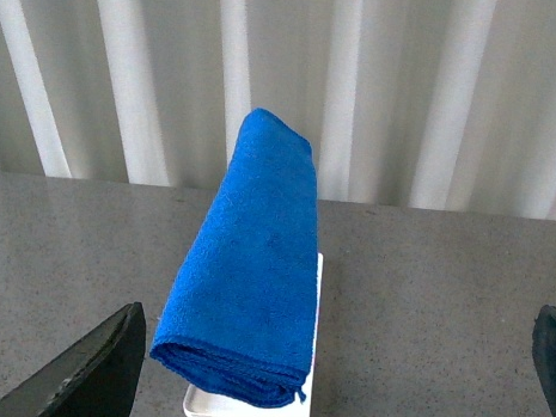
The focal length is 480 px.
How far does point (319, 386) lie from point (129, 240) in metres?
0.329

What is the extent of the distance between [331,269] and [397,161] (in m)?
0.228

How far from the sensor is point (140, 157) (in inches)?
28.90

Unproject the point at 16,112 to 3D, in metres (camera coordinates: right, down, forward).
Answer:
(-0.409, -0.149, 0.757)

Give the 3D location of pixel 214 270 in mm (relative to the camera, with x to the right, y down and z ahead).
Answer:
(-42, 42, 322)

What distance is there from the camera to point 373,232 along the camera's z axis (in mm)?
665

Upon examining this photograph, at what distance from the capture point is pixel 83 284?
1.806 feet

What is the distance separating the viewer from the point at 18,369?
17.38 inches

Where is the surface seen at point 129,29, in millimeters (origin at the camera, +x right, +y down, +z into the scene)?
(-190, -230, 623)

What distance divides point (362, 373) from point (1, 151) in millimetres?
689

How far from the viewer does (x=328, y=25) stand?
0.616 metres

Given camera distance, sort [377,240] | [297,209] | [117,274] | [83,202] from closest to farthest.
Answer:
[297,209] → [117,274] → [377,240] → [83,202]

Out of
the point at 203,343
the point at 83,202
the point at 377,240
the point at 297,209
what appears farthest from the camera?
the point at 83,202

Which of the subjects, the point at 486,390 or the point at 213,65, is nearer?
the point at 486,390

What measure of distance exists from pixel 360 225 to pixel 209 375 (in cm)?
42.5

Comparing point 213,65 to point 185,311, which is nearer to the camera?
point 185,311

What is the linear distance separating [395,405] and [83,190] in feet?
1.849

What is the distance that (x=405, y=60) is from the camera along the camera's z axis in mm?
631

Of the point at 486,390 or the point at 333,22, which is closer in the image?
the point at 486,390

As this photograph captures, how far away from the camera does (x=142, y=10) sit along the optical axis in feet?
2.017

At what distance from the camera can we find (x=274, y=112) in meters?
0.671

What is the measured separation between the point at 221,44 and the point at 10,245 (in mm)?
378

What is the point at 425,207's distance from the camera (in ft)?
2.399
